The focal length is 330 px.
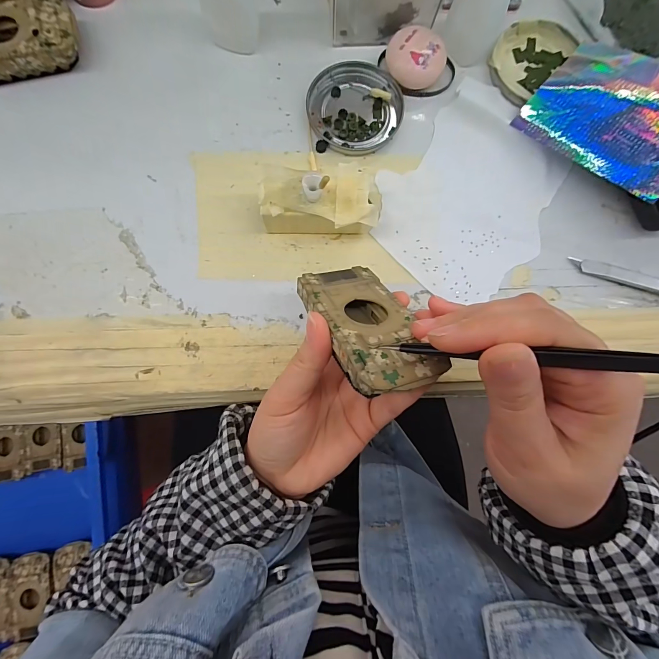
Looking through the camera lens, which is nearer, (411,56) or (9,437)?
(411,56)

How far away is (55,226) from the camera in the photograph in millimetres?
263

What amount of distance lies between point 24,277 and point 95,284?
0.06 metres

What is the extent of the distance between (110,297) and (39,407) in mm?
96

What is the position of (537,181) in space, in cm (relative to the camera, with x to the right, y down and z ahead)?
(17.4, -12.4, 27.5)

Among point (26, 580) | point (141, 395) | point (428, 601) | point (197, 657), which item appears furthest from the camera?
point (26, 580)

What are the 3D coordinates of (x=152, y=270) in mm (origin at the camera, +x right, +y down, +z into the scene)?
(-140, -46, 259)

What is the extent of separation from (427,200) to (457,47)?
0.14m

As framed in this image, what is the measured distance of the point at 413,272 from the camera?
264 millimetres

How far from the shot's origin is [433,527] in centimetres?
24.2

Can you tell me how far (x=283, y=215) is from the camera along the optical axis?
0.23m

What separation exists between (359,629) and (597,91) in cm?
41.4

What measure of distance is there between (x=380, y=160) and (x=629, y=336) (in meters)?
0.24

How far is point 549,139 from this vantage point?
26.8 cm

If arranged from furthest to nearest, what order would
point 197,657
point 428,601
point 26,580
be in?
point 26,580
point 428,601
point 197,657

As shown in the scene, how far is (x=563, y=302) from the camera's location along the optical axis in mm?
263

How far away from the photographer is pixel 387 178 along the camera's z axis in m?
0.27

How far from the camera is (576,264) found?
268mm

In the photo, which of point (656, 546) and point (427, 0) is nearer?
point (656, 546)

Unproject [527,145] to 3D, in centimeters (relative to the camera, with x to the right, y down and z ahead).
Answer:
(16.4, -15.2, 27.2)

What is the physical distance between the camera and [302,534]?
0.798ft

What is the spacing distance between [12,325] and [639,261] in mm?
508

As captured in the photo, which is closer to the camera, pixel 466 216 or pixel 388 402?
pixel 388 402
